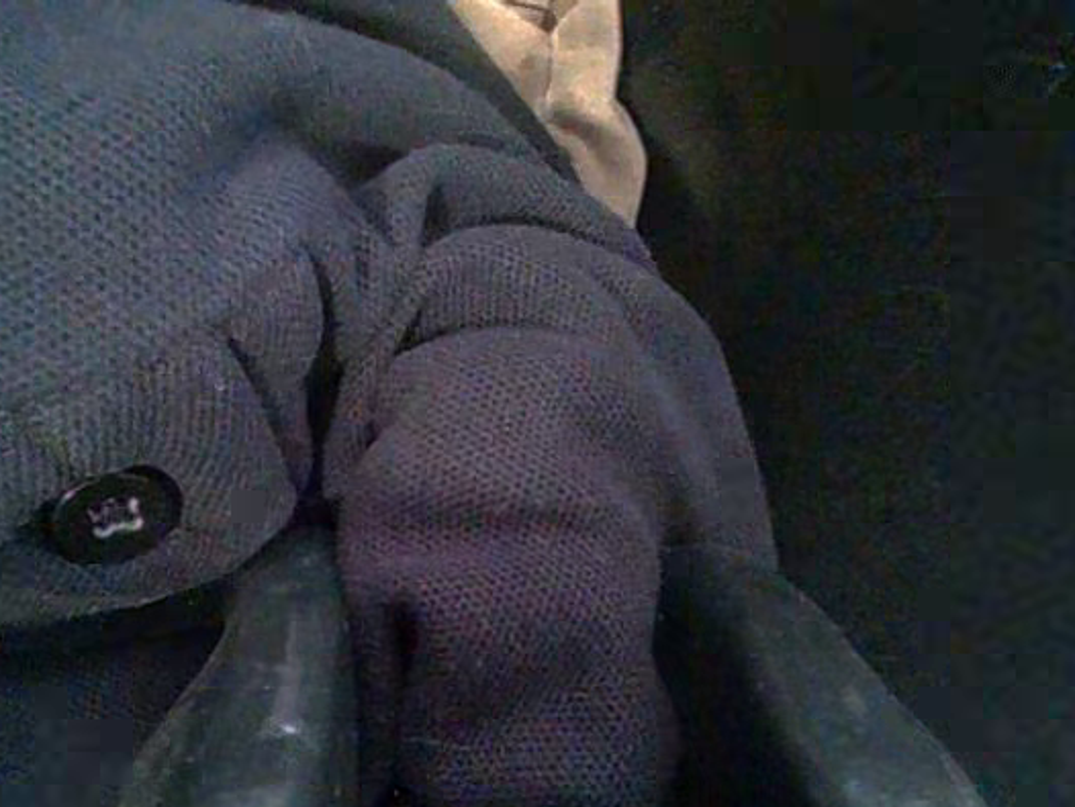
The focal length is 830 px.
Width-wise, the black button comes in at 1.2 centimetres.
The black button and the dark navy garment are 3.5 centimetres apart.
